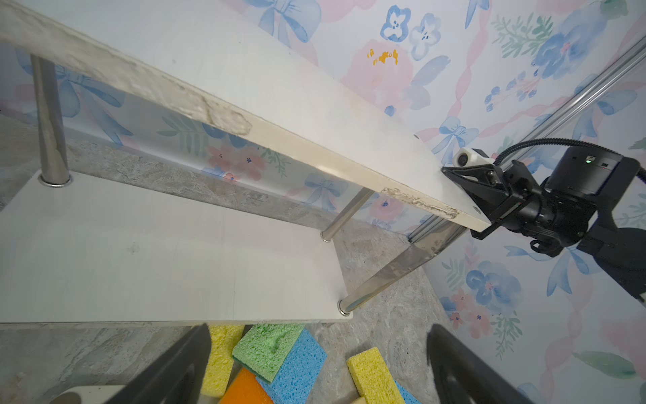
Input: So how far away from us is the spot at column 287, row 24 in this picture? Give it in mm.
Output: 417 mm.
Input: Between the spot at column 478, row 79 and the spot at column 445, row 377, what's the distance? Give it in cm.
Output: Looks like 69.5 cm.
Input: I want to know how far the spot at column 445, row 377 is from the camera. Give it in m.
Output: About 0.080 m from the camera.
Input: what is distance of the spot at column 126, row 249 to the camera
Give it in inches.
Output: Depth: 12.0 in.
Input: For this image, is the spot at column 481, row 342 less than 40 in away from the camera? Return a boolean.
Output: true
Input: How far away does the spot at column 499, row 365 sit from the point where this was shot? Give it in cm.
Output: Its depth is about 65.9 cm.
